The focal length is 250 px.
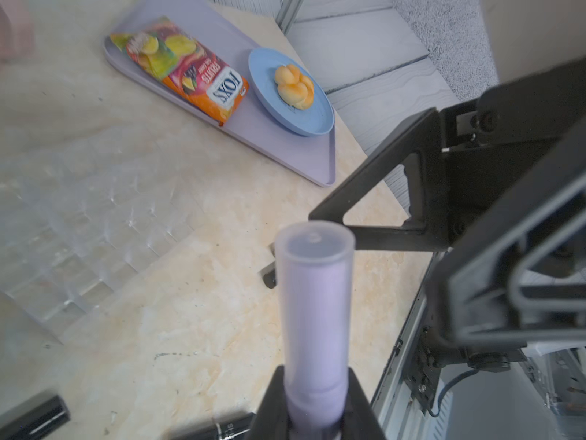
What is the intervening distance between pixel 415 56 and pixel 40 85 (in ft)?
2.172

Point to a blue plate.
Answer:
[311, 118]

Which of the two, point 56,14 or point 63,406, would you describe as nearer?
point 63,406

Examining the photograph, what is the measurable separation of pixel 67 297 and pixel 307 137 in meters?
0.418

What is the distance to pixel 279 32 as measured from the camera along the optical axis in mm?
642

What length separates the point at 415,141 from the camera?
0.107 metres

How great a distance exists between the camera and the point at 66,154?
10.01 inches

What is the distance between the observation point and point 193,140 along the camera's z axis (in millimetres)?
346

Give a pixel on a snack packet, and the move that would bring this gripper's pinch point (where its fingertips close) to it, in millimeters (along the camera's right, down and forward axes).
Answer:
[190,72], offset (-142, -240, 258)

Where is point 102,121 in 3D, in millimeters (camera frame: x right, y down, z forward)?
(-208, -100, 288)

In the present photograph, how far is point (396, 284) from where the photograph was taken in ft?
1.545

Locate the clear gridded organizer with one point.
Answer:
[42, 235]

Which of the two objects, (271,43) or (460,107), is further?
(271,43)

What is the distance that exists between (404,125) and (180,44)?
363 mm

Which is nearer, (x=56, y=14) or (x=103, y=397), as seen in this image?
(x=103, y=397)

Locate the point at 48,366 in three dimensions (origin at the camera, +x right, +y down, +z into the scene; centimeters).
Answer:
(-17.8, 10.0, 18.5)

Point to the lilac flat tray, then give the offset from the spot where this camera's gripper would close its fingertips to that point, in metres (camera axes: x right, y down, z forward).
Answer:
(280,145), offset (-0.025, -0.175, 0.347)

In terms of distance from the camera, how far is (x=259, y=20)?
0.604 meters

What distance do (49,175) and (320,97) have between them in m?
0.476

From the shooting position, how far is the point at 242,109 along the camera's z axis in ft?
1.388

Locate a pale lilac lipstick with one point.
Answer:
(313, 305)

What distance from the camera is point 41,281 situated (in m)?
0.203
